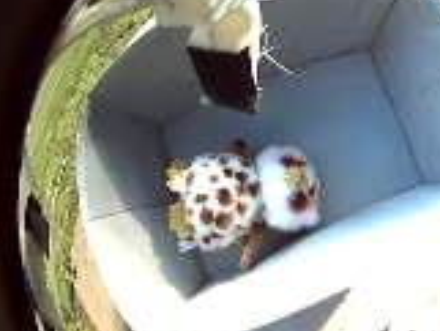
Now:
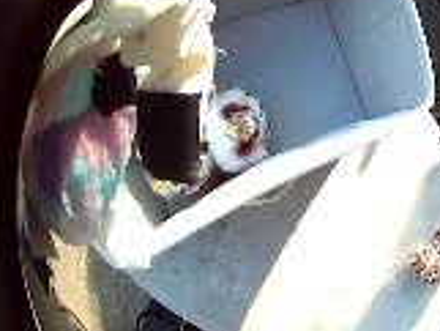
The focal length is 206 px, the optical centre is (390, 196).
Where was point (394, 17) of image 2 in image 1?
out of view
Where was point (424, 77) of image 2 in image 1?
out of view
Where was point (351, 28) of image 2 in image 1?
[403, 85]
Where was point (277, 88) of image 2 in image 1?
[326, 152]
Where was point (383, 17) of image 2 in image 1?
out of view
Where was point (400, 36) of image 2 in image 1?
out of view
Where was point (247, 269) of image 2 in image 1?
out of view
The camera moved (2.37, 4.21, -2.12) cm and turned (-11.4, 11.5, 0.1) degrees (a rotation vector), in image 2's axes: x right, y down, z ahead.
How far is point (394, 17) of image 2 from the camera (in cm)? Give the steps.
Match in image 1: out of view, so can't triangulate
Depth: about 17.0 cm
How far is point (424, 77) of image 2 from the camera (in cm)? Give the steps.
Match in image 1: out of view, so can't triangulate
Depth: about 18.2 cm
